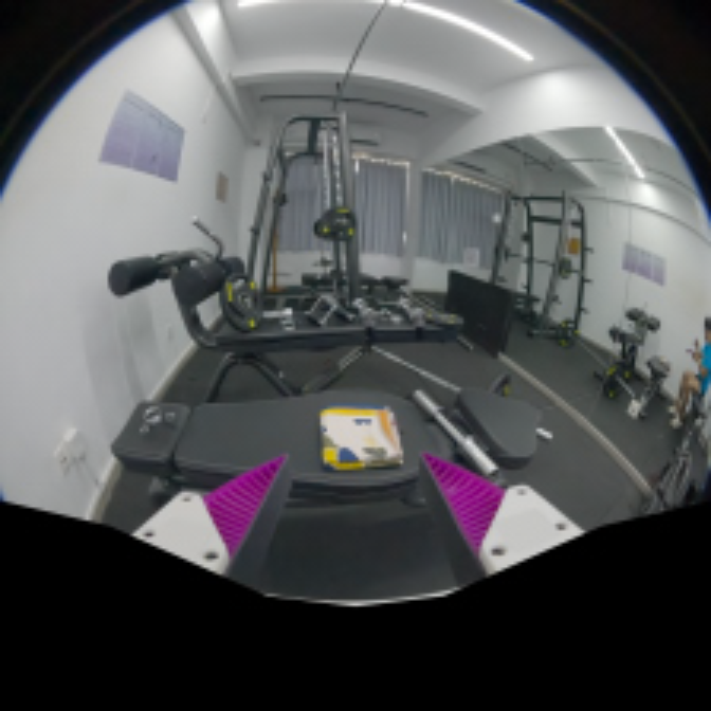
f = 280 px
**distance camera the spot at (x=188, y=442)
I need it in feet. Round it.**
2 feet.

**What is the depth value of the spot at (x=242, y=169)? I need it in feet. Round it.**
10 feet.

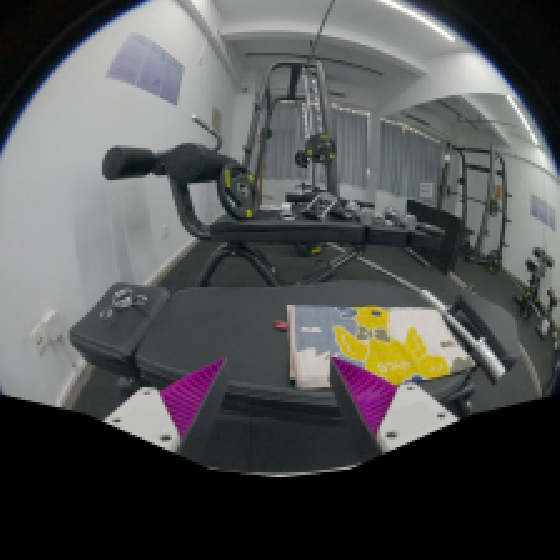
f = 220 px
**distance camera the spot at (x=251, y=118)
I need it in feet. Round it.**
10 feet.

**What is the depth value of the spot at (x=103, y=341)? I need it in feet. Round it.**
1 foot.

